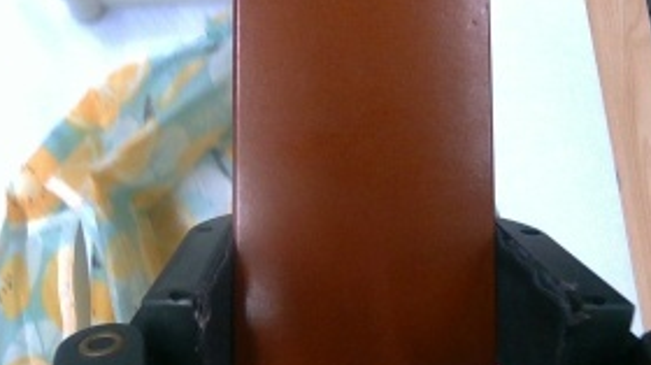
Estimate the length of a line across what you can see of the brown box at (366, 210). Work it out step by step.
Real size ~ 4.6 cm
Endpoints: (235, 210), (494, 210)
Size in pixels = 494 - 235 = 259 px
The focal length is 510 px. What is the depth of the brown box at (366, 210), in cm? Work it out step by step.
Distance = focal length * real size / size in pixels = 510 * 4.6 / 259 = 9.1 cm
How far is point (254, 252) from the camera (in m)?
0.089
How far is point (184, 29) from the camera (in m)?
0.287
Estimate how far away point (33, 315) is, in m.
0.246
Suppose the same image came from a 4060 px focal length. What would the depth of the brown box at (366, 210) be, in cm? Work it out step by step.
Distance = focal length * real size / size in pixels = 4060 * 4.6 / 259 = 72.1 cm
